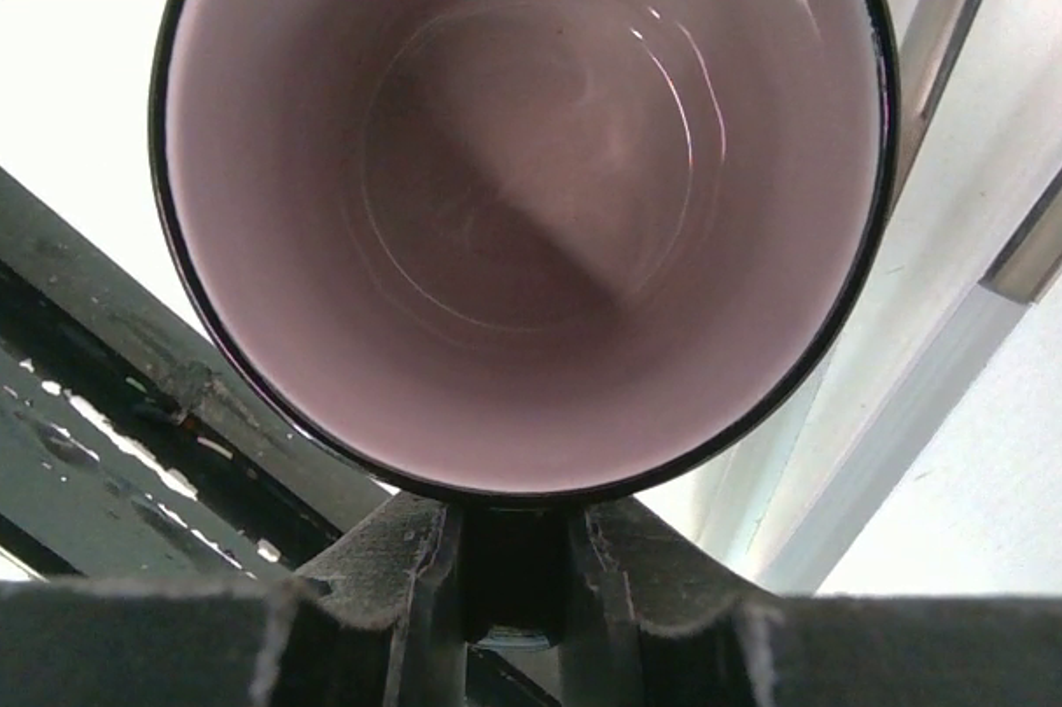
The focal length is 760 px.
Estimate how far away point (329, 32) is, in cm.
10.9
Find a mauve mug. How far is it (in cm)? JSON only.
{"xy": [522, 140], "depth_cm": 14.0}
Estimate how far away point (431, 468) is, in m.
0.098
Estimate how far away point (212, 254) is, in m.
0.091
